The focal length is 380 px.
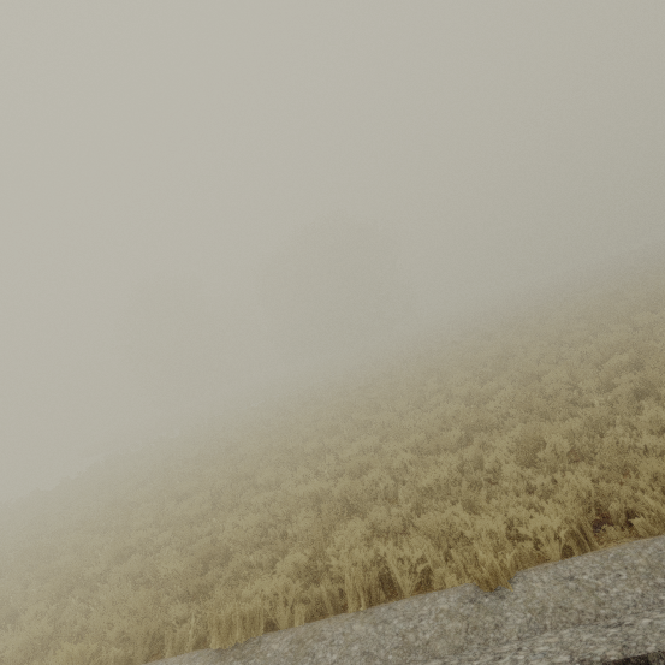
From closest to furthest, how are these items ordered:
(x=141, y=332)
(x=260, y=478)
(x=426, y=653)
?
(x=426, y=653)
(x=260, y=478)
(x=141, y=332)

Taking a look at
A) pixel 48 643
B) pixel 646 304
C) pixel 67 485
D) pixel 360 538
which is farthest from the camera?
pixel 67 485

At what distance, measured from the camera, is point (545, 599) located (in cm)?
366

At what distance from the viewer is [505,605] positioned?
12.3 ft

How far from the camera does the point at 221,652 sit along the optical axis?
457 centimetres

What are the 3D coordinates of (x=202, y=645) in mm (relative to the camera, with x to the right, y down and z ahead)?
(-1874, 4512, 5415)

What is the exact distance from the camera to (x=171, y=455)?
20.8m

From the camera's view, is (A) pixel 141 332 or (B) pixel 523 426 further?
(A) pixel 141 332

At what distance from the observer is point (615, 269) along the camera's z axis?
1372 inches

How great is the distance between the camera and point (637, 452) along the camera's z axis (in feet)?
20.5

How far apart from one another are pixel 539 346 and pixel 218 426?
19389mm

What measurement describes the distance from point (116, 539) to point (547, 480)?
10523mm

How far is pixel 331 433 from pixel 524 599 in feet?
32.1

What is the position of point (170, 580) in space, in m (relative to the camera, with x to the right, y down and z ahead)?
(-3.10, 4.74, 7.23)

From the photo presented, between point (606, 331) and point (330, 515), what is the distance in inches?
505

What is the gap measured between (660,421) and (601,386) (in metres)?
2.20

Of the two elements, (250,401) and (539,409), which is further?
(250,401)

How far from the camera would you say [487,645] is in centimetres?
340

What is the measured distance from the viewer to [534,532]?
16.6 feet

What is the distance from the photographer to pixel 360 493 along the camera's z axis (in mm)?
7627

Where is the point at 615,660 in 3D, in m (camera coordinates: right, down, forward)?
(2.07, 2.42, 2.71)
